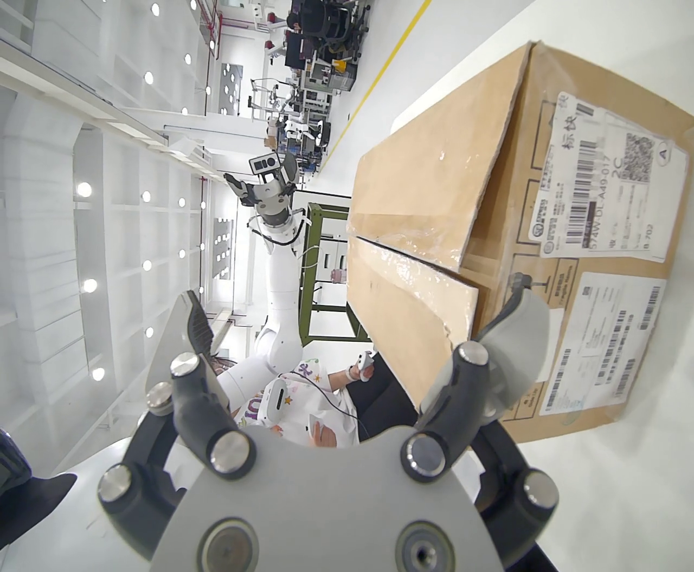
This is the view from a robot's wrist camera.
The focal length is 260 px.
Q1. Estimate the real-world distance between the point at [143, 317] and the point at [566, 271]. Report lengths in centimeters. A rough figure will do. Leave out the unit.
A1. 700

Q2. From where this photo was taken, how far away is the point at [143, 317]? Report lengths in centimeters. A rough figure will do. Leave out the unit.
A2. 553

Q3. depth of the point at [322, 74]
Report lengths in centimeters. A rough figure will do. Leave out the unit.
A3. 390

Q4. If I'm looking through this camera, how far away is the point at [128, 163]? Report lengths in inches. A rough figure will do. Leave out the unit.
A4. 199

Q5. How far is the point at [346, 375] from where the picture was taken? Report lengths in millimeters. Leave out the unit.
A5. 980

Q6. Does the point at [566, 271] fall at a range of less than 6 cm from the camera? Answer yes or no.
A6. no

